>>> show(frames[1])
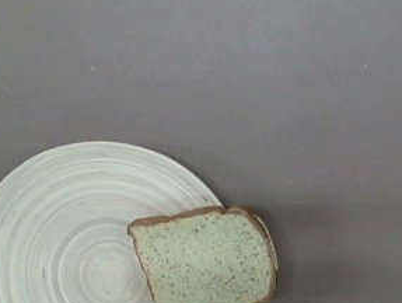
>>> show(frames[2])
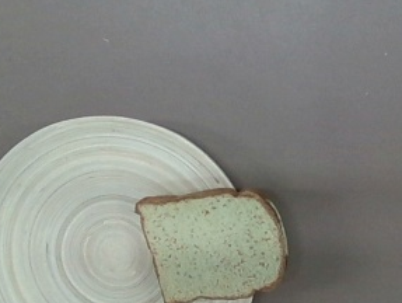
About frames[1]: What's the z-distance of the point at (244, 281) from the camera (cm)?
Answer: Depth: 52.6 centimetres.
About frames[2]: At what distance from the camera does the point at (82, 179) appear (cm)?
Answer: Its depth is about 57.6 centimetres.
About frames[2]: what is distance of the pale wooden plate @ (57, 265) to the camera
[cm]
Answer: About 59.6 centimetres from the camera.
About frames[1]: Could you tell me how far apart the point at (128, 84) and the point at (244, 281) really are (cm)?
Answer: It's about 23.3 centimetres.
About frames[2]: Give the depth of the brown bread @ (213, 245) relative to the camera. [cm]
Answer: I'd estimate 53.1 centimetres.
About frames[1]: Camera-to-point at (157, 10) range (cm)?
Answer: That's 56.0 centimetres.
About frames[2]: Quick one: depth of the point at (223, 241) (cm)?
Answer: Approximately 52.6 centimetres.
